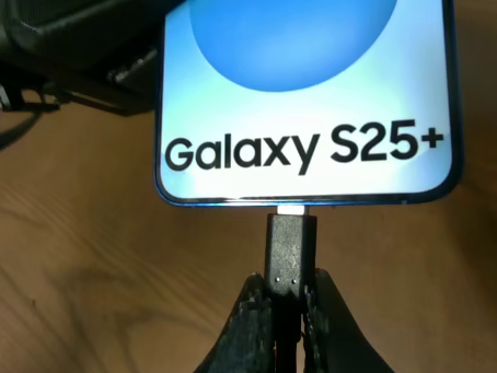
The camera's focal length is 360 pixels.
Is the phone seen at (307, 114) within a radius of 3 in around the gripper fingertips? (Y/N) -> Y.
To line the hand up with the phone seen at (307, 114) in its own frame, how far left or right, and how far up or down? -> 0.3 in to the right; 2.0 in up.
